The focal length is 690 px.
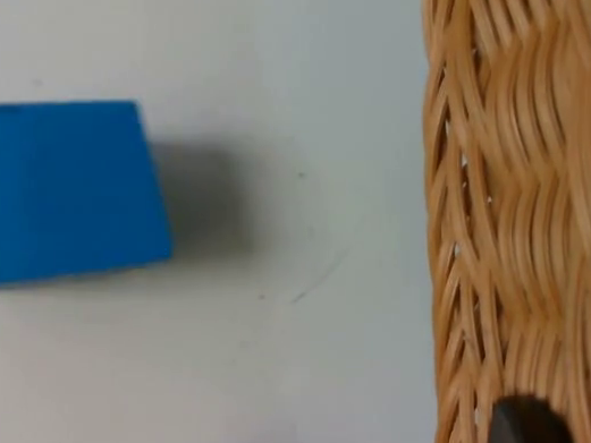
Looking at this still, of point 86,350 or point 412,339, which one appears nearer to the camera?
point 86,350

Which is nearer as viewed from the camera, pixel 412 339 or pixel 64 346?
pixel 64 346

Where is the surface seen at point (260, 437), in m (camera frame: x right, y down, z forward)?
(-0.014, 0.085, 0.272)

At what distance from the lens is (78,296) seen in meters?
0.25

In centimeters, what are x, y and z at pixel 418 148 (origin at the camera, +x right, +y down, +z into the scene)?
(5.8, -3.5, 33.2)

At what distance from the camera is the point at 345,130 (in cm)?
31.3

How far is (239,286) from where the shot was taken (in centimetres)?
27.8

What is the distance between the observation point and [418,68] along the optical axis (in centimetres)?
33.9

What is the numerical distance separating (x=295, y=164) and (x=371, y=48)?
0.07 meters

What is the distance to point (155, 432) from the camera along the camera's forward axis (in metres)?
0.25

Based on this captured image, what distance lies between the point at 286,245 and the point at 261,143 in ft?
0.14

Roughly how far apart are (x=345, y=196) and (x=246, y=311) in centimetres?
7.0

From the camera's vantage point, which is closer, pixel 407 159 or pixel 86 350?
pixel 86 350

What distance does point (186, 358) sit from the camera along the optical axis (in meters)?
0.26

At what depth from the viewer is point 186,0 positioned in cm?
28.6

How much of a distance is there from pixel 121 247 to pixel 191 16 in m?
0.12

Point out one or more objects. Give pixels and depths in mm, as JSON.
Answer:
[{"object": "blue cube", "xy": [56, 193], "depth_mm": 198}]

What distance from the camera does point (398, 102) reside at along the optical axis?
330 millimetres
